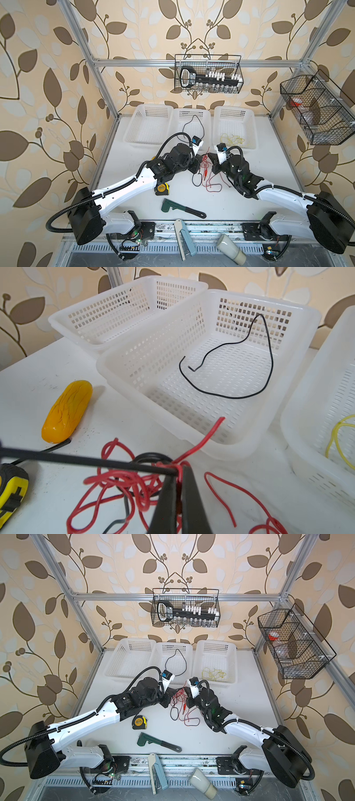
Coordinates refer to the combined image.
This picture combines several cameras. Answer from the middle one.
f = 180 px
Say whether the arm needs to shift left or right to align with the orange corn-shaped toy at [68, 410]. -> left
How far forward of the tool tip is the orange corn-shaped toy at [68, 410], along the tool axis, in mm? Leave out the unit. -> 194
